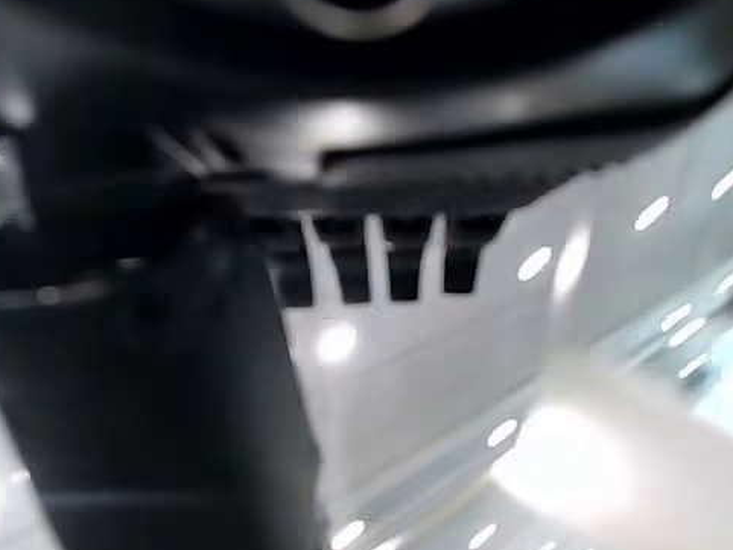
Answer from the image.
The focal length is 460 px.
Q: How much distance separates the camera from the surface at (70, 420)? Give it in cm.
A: 6.4 centimeters
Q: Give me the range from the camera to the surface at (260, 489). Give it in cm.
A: 7.5 centimeters
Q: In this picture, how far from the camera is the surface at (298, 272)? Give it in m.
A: 0.125 meters
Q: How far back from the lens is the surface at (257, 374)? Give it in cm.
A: 7.3 centimeters
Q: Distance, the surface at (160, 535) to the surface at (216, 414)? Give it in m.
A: 0.026 meters
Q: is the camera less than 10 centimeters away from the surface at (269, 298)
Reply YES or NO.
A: YES
